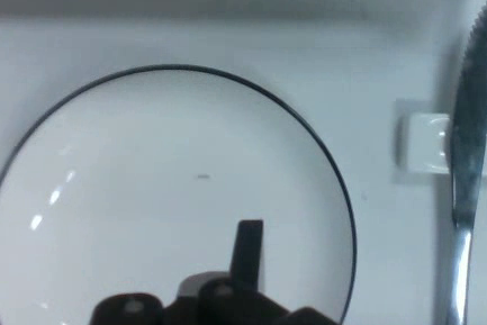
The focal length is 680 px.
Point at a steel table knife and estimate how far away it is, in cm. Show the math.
Location: (470, 114)
Edge pixels: (450, 169), (481, 171)
Apparent size = sqrt((481 - 450)^2 + (171 - 169)^2) = 31 px
Actual size ≈ 1.5 cm
Depth = focal length * actual size / apparent size = 680 * 1.5 / 31 = 32.9 cm
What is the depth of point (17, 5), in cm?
35.5
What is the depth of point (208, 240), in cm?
34.3
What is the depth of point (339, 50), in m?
0.349
